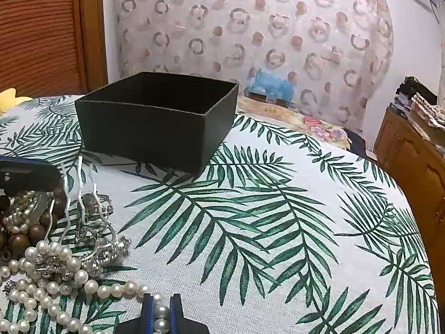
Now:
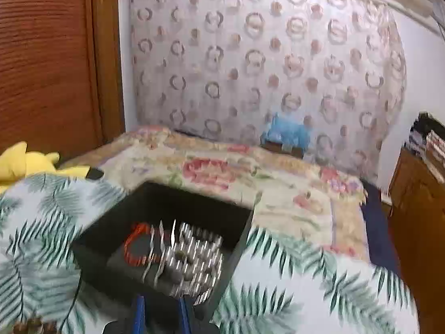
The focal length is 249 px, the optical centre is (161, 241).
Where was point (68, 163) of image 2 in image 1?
hidden
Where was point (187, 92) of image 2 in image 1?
[171, 48]
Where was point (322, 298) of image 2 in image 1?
[312, 163]
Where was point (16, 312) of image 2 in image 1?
hidden
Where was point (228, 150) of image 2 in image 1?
hidden
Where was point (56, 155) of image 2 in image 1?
hidden
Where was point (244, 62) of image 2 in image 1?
[229, 20]
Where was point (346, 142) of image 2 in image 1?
[331, 98]
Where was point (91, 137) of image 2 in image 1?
[76, 88]
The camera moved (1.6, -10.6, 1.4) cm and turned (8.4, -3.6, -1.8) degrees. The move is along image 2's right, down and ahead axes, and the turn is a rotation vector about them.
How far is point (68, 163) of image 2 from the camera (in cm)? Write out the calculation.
Same point in image 1: hidden, so can't triangulate
Depth by eye ≈ 100.2 cm
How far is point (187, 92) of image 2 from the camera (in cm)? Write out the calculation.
Same point in image 1: (171, 48)
Lens distortion: too large to triangulate
Depth by eye ≈ 180.5 cm
